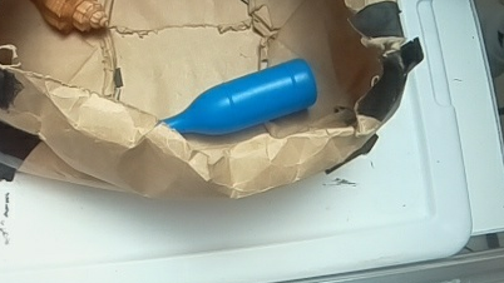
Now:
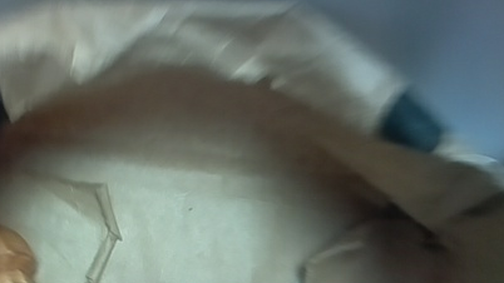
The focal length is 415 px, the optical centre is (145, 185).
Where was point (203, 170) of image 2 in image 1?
out of view
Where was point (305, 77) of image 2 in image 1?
out of view
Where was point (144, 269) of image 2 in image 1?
[138, 6]
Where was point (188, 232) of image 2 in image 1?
out of view
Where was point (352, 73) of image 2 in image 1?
out of view
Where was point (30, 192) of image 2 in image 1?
out of view
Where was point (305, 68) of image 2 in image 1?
out of view
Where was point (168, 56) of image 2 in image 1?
out of view
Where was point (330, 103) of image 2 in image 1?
out of view
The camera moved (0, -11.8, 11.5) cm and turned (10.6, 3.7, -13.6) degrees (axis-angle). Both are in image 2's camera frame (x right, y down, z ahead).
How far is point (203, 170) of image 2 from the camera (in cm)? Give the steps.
Match in image 1: out of view, so can't triangulate
Depth ≈ 22.0 cm
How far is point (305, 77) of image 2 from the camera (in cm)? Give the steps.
Match in image 1: out of view, so can't triangulate
Depth ≈ 14.3 cm
